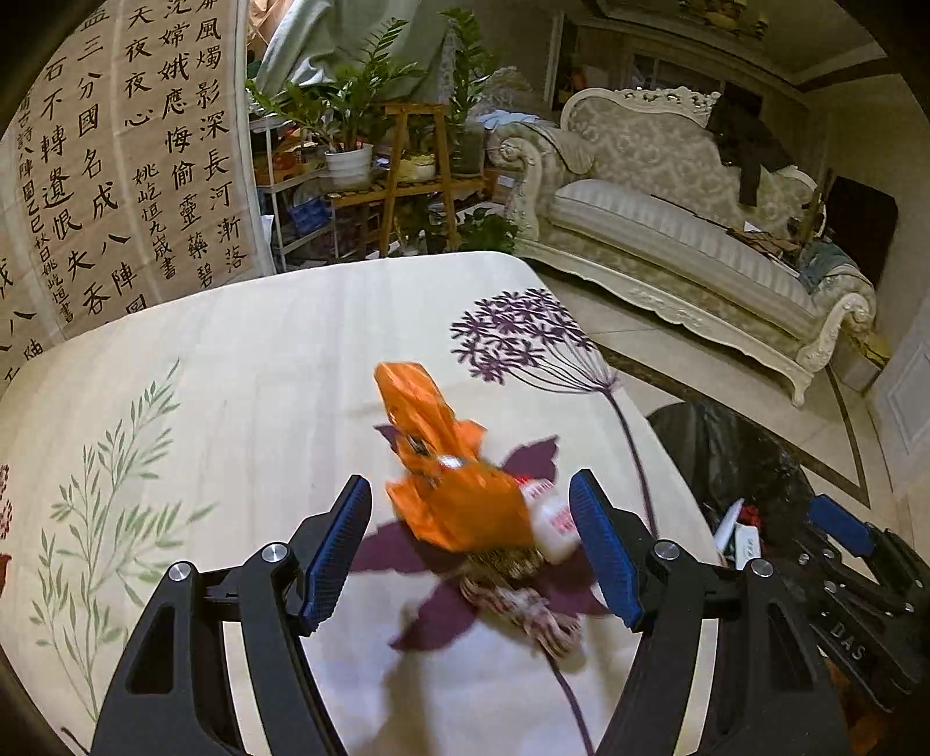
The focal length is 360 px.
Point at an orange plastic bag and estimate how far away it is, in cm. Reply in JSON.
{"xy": [469, 507], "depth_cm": 12.0}
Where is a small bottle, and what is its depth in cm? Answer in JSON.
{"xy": [557, 537], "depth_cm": 13.2}
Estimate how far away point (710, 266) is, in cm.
107.8
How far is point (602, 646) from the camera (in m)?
0.115
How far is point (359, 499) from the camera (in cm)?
10.5
